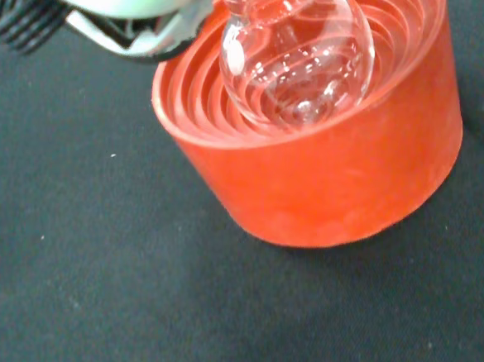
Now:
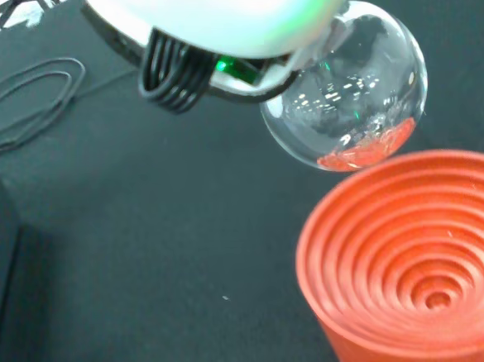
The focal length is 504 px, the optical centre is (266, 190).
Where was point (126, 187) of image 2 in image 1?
[21, 61]
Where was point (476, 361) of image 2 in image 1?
[323, 145]
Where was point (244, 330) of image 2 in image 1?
[129, 182]
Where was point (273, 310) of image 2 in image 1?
[160, 160]
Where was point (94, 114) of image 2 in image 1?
out of view
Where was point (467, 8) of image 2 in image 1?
out of view
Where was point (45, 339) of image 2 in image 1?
out of view
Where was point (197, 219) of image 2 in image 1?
[90, 83]
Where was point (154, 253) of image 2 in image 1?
[44, 121]
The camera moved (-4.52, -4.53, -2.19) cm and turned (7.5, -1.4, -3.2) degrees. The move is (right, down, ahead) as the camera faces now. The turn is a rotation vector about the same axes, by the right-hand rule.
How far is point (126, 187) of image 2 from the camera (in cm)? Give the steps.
In image 1: (21, 61)
Lens distortion: small
Without the rotation = (21, 61) rotated by (-7.5, 1.4, 3.2) degrees = (48, 118)
Disparity in x = 48 - 126 = -78 px
Pixels from centre = 48 - 266 = -218 px
Depth = (focal length × move right - pixels from centre × move ahead) / disparity = (504 × (-4.52) - (-218) × (-2.19)) / (-78) = (-2278.08 - 477.42) / (-78) = -2755.5 / (-78) = 35.3 cm
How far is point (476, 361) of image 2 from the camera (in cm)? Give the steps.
In image 1: (323, 145)
Lens distortion: small
Without the rotation = (323, 145) rotated by (-7.5, 1.4, 3.2) degrees = (336, 215)
Disparity in y = 215 - 361 = -146 px
Pixels from centre = 215 - 190 = 25 px
Depth = (focal length × move down - pixels from centre × move ahead) / disparity = (504 × (-4.53) - 25 × (-2.19)) / (-146) = (-2283.12 - (-54.75)) / (-146) = -2228.37 / (-146) = 15.3 cm
